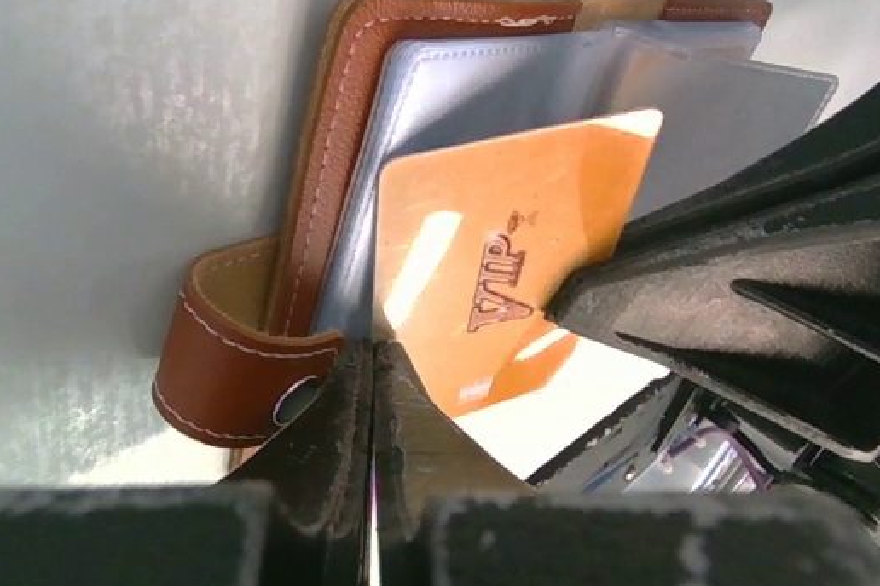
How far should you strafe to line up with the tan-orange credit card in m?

right 0.025 m

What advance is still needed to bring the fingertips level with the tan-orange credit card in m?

0.013 m

